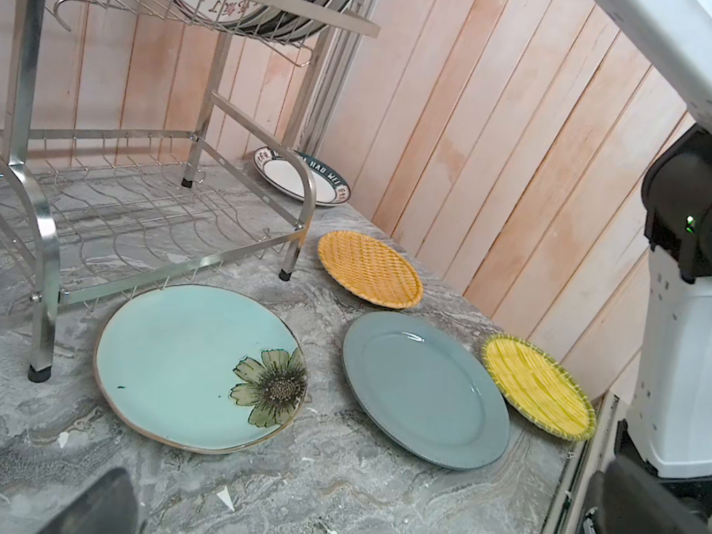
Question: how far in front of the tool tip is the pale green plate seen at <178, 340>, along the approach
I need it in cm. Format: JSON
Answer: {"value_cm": 30}

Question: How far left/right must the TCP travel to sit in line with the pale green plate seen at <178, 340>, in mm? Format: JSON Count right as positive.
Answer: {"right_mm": -189}

